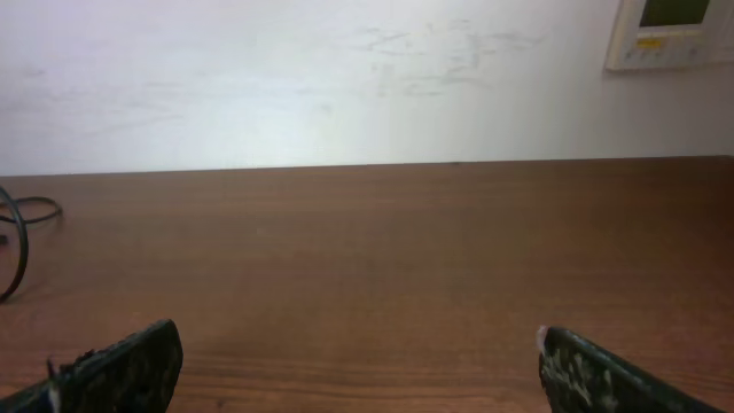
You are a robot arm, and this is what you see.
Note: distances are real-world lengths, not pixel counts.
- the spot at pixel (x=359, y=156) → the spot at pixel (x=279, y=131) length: 14 cm
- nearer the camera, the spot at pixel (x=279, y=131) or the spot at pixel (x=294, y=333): the spot at pixel (x=294, y=333)
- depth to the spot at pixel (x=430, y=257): 40 cm
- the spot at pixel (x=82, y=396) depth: 6 cm
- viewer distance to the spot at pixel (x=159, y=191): 58 cm
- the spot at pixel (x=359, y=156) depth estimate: 62 cm
